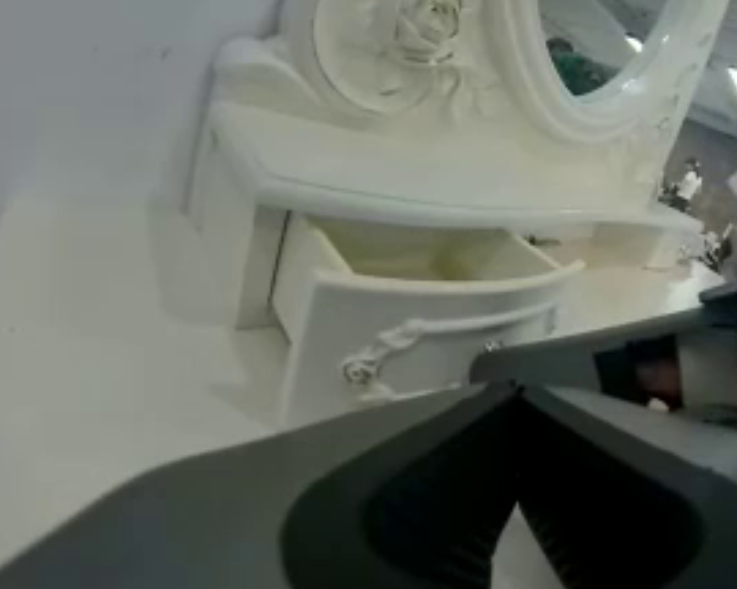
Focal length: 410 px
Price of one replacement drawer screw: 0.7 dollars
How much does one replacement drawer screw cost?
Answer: One replacement drawer screw costs 0.7 dollars.
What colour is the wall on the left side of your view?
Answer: The wall is a pale greyish white.
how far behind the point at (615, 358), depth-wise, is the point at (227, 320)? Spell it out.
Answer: twelve centimetres
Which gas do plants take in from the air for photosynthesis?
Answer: Plants take in carbon dioxide for photosynthesis.
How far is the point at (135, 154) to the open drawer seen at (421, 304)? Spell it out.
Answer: twenty-three centimetres
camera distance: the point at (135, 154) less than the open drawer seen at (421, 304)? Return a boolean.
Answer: false
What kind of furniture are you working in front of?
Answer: I'm in front of an ornate dressing table with carved floral decoration.
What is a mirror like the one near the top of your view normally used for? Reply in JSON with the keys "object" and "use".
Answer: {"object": "mirror", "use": "seeing your own reflection, such as when grooming"}
